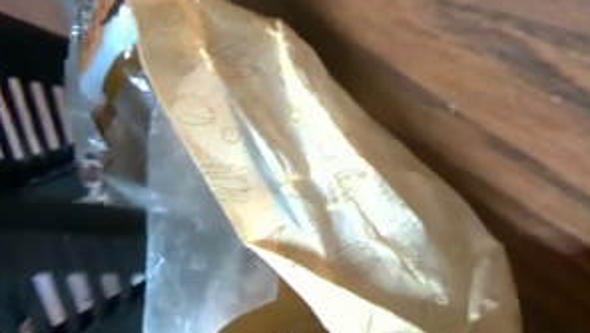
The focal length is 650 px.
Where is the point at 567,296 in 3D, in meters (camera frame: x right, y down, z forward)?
(0.038, 0.018, 0.086)

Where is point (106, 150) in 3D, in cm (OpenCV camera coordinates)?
(-3.5, -0.3, 13.0)

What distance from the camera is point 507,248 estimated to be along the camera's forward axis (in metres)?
0.094

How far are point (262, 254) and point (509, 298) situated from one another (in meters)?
0.034

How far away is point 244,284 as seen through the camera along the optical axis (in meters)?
0.105

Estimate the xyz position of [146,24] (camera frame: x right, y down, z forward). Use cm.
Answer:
(-2.1, -2.0, 9.9)

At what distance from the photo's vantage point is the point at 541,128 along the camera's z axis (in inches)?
3.28

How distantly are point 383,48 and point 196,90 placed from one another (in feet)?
0.105

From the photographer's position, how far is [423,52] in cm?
10.0

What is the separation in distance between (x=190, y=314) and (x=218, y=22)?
0.155 feet

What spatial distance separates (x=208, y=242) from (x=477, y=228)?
0.044m

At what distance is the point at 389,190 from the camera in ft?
0.280

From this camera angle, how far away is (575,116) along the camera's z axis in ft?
0.257

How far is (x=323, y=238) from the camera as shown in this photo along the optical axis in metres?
0.088

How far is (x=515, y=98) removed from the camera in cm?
8.6

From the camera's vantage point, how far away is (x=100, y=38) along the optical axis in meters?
0.128

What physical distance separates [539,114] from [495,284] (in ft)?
0.077
